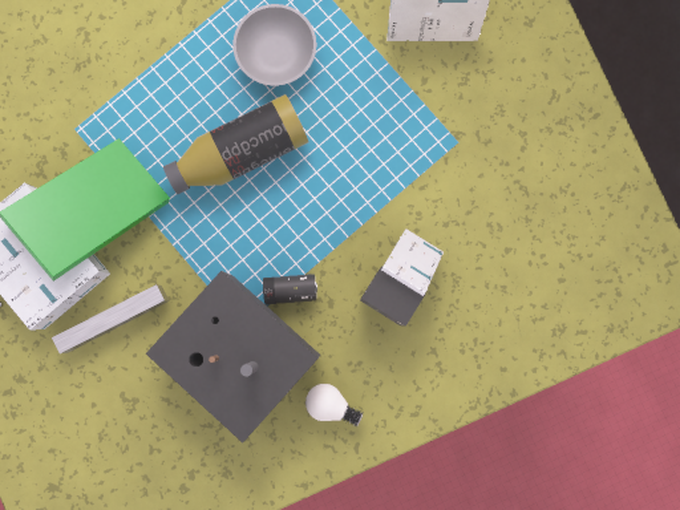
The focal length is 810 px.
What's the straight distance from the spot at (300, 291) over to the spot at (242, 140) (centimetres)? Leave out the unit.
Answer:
15.2
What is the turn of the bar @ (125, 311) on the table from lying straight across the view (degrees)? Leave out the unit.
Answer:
27
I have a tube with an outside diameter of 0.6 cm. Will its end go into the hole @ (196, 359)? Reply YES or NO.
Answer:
YES
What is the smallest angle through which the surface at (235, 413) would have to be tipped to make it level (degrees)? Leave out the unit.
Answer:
0
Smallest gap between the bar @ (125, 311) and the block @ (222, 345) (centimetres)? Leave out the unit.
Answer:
2.9
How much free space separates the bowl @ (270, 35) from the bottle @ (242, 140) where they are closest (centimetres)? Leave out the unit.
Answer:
1.2
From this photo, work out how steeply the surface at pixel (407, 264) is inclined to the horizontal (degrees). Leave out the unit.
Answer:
58
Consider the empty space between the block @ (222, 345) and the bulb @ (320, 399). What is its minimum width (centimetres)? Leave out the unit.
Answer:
1.5
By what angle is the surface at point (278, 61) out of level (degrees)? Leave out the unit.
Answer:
0
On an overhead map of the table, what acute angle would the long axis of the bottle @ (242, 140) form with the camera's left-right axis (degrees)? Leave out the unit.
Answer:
27
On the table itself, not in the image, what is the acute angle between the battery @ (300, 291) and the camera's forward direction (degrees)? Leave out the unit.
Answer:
86
